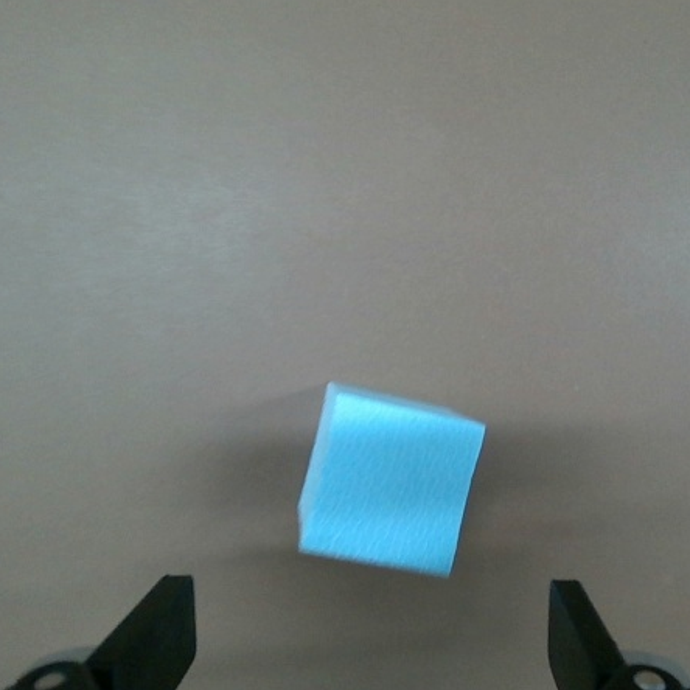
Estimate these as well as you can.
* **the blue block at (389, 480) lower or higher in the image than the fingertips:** higher
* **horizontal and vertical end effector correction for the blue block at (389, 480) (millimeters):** 2 to the right and 16 up
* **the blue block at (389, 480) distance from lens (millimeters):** 213
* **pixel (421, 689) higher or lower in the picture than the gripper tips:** lower
